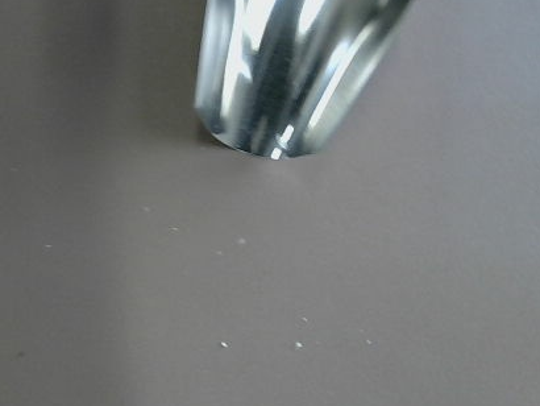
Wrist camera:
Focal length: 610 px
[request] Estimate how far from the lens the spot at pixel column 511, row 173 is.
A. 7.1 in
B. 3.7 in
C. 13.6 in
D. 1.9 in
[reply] C
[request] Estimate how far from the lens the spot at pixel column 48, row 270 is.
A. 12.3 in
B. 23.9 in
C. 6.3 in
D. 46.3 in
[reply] A
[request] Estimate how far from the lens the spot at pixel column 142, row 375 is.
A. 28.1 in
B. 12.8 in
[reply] B
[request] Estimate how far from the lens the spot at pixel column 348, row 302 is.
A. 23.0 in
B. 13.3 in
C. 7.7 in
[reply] B
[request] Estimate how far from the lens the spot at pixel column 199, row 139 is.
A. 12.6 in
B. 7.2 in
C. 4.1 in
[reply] A
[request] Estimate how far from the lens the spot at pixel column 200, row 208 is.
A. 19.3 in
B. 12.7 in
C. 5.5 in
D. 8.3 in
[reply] B
